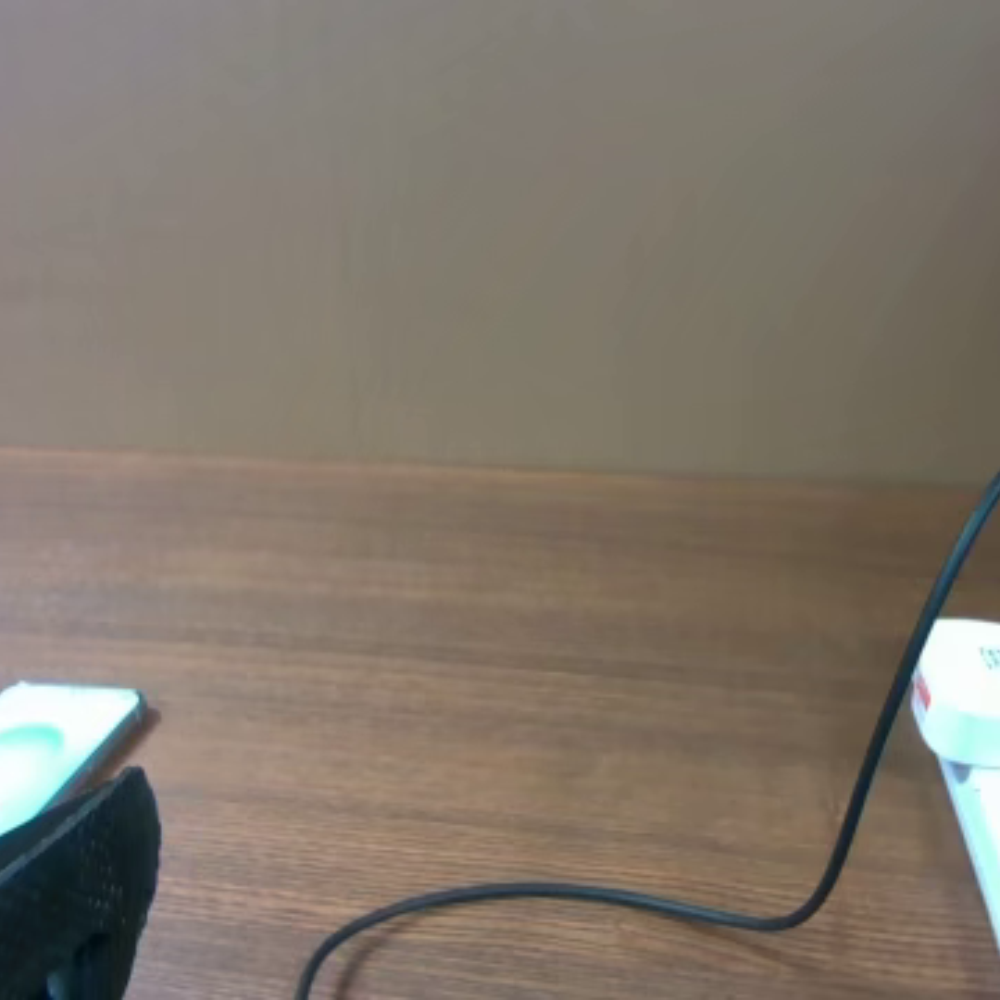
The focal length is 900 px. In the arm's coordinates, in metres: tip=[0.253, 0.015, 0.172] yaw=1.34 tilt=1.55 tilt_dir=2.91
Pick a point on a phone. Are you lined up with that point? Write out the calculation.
Phone: pixel (20, 754)
Spot straight below the gripper: below the image
Offset right in the image ≈ -0.232 m
Offset up in the image ≈ 0.208 m
Image right, in the arm's axes = (cos(yaw), sin(yaw)) = (cos(1.34), sin(1.34)) = (0.229, 0.973)
Image up, in the arm's axes = (-sin(yaw), cos(yaw)) = (-0.973, 0.229)
Move = offset right × image right + offset up × image up = -0.232 × (0.229, 0.973) + 0.208 × (-0.973, 0.229) = (-0.256, -0.178) m
New position = tip + move = (0.253, 0.015) + (-0.256, -0.178) = (-0.003, -0.163) m
Length of the move = √((-0.256)² + (-0.178)²) = 0.312 m
Lined up (within 0.02 m)? 0.312 ≥ 0.02, so no
